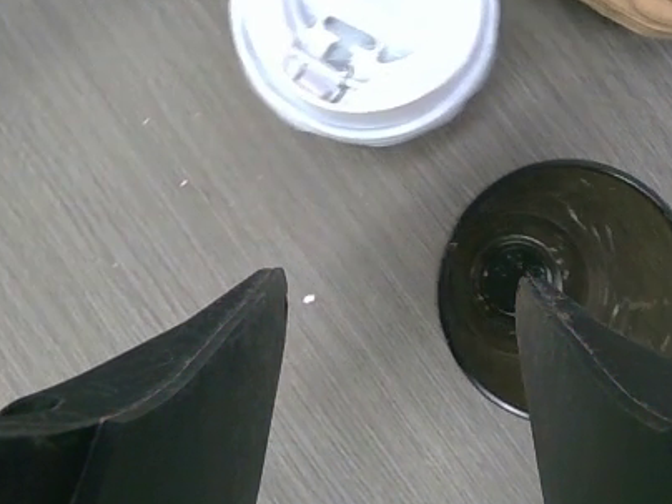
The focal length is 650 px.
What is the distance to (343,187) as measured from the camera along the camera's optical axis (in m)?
0.309

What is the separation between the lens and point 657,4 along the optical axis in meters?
0.237

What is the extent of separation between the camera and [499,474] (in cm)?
30.1

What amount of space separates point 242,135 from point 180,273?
0.071m

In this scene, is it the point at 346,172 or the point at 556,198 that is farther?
the point at 346,172

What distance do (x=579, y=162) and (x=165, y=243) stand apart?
0.636ft

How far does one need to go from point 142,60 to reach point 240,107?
0.171 feet

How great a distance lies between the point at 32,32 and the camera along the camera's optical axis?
12.67 inches

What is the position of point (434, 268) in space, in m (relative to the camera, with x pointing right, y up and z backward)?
(0.047, -0.008, -0.304)

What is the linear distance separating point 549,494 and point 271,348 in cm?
6.2

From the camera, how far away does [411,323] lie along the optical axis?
30.5cm

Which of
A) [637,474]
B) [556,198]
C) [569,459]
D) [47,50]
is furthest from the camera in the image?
[47,50]

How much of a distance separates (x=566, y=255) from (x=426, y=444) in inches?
4.30

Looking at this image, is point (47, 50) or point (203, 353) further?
point (47, 50)

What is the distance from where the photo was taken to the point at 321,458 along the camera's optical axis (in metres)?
0.308

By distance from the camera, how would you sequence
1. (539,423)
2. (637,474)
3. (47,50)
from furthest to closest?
(47,50) > (539,423) > (637,474)

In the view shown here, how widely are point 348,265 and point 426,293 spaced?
3.9 cm

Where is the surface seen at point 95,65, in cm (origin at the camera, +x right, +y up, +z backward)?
(-11.4, 8.9, -31.9)

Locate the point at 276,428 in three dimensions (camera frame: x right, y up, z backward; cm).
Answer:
(-2.6, -8.1, -31.0)

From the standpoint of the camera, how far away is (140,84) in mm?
317

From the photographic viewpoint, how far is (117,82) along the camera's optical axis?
318 millimetres

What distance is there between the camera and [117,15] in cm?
31.9
